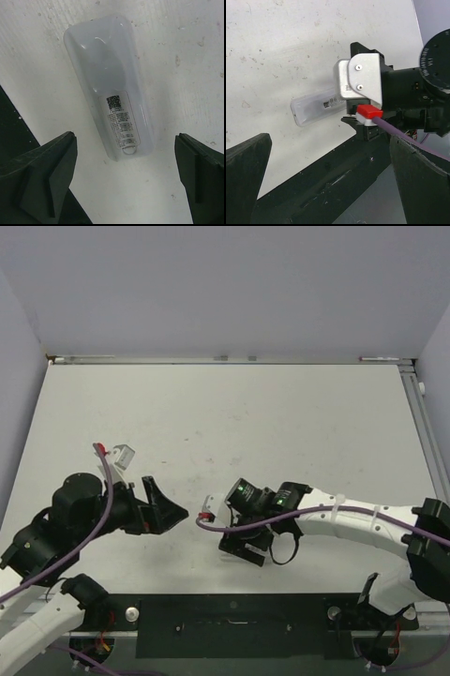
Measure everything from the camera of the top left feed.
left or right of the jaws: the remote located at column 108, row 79 left
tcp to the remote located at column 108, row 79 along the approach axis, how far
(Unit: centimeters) 3.9 centimeters
